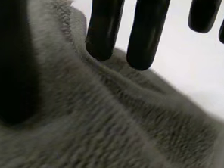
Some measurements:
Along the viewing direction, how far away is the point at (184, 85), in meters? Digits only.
0.406
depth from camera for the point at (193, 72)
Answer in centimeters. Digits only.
42.3
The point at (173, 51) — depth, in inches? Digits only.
17.4
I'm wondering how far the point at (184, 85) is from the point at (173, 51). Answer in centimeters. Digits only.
6.2
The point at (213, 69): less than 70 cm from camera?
Yes.
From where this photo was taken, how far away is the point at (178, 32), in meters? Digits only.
0.473
